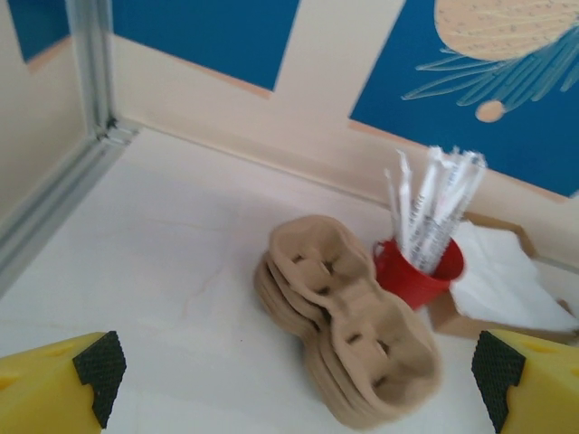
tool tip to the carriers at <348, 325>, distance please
0.277 m

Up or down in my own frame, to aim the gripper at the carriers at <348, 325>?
down

